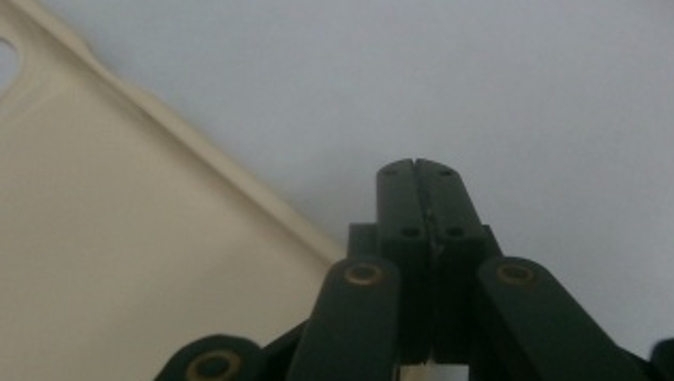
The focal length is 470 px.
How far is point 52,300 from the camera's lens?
0.09 meters

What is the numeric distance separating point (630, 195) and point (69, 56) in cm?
15.6

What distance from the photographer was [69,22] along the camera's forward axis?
12.6 cm

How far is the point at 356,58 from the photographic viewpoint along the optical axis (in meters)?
0.13

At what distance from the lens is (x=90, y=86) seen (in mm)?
103

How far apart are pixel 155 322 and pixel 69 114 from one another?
0.05 m

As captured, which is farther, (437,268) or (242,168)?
(242,168)

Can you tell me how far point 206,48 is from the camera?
129 mm

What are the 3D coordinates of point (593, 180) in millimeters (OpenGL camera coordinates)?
(75, 3, -131)

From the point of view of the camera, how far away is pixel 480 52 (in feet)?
0.47

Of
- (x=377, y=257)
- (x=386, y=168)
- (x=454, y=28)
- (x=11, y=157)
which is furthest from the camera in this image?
(x=454, y=28)

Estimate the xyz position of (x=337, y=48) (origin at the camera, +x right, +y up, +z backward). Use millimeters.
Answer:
(0, 42, -135)

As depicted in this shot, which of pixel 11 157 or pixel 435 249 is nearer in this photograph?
pixel 435 249

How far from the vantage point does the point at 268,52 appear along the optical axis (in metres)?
0.13

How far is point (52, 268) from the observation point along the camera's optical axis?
0.09 m

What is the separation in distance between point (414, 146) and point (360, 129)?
0.01 meters

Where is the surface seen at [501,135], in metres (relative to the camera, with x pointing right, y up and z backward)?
(0.048, 0.016, -0.132)

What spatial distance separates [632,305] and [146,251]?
4.68 inches

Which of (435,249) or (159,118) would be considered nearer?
(435,249)

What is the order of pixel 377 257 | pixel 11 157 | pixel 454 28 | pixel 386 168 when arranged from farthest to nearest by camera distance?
pixel 454 28, pixel 386 168, pixel 11 157, pixel 377 257

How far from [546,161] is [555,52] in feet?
0.14

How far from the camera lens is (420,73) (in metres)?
0.14
